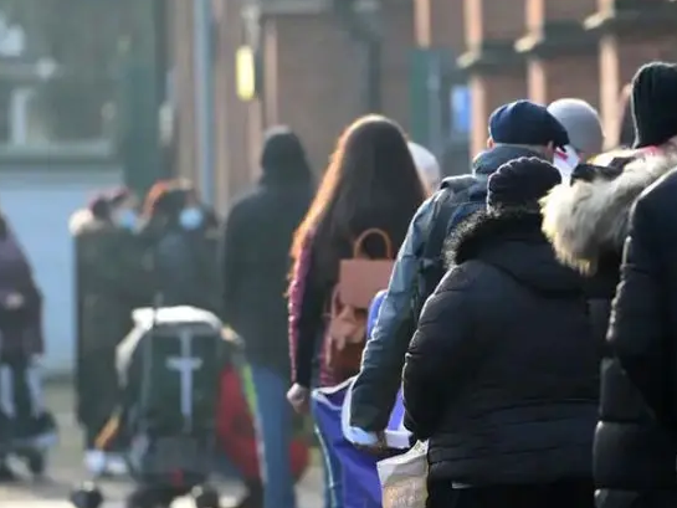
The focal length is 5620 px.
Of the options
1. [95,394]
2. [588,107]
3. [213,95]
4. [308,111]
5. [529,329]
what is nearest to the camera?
[529,329]

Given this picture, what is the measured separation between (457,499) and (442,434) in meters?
0.18

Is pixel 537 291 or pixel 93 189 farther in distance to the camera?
pixel 93 189

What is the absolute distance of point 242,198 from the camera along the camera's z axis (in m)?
27.5

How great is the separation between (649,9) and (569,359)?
15.3 meters

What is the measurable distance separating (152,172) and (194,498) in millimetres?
40777

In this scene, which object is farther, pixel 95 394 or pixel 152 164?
pixel 152 164

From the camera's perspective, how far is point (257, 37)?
5398 centimetres

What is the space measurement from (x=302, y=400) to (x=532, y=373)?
5.83 m

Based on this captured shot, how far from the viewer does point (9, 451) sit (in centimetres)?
3684

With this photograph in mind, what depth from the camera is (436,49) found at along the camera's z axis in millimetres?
44373

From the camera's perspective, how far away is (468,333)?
14.4 m

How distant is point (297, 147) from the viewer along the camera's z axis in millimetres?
27053

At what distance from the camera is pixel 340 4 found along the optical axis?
170 ft

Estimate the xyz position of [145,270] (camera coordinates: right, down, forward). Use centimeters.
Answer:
(-124, 10, 3627)

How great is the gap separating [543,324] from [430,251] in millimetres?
1420

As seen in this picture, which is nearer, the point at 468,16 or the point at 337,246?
the point at 337,246

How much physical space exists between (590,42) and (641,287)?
21743 millimetres

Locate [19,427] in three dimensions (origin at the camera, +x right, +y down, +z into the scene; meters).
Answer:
(-2.08, 1.13, 36.68)

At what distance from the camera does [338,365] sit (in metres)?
20.3

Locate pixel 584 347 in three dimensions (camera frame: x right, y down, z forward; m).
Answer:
(0.63, 0.24, 14.44)

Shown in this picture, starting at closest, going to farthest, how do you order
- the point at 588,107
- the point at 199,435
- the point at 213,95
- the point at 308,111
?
the point at 588,107 < the point at 199,435 < the point at 308,111 < the point at 213,95

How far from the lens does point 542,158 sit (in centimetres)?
1574
